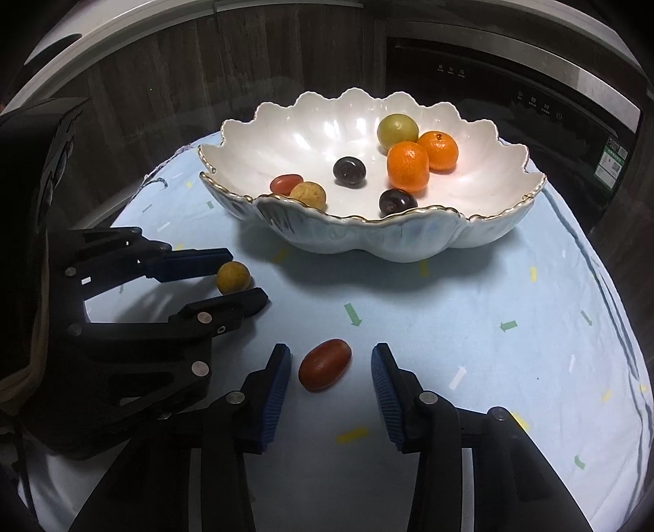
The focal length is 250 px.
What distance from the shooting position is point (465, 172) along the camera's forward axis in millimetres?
217

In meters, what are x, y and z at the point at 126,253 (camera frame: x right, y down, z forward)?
(-0.109, -0.016, 0.102)

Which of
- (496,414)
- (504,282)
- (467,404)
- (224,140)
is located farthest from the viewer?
(224,140)

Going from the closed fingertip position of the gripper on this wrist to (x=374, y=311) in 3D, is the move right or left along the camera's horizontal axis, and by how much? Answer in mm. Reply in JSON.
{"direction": "right", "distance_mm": 25}

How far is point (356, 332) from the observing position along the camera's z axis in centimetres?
13.7

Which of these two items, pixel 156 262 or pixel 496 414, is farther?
pixel 156 262

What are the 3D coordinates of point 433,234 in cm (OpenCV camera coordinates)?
(4.6, -2.1, 10.3)

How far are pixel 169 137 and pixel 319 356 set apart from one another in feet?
1.79

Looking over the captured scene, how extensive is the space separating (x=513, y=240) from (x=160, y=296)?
0.952 feet

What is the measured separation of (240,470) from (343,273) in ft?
0.43

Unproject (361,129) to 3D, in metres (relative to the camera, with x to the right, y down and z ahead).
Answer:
(0.040, -0.191, 0.271)

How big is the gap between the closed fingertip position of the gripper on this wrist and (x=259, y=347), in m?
0.04

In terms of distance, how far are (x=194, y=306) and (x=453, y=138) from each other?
0.978ft

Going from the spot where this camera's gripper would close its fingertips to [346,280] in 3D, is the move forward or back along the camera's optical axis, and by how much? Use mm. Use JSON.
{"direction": "forward", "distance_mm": 30}

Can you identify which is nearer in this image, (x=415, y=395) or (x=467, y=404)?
(x=415, y=395)

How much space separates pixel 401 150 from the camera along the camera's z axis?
18.0cm

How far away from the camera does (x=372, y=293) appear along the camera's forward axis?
0.15 m

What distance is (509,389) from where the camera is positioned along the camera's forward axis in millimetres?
106

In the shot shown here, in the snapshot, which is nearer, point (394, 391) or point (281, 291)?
point (394, 391)

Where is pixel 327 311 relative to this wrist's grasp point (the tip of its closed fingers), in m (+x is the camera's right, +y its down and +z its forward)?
(-0.002, -0.020, 0.017)

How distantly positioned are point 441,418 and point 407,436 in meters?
0.01

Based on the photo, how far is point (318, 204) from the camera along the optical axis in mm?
181

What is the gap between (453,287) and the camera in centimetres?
15.1

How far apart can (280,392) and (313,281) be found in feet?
0.26

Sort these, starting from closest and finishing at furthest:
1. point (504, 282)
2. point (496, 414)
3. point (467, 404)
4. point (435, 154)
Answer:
point (496, 414) → point (467, 404) → point (504, 282) → point (435, 154)

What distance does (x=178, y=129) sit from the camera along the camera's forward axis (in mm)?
383

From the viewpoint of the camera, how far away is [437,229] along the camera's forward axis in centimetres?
9.9
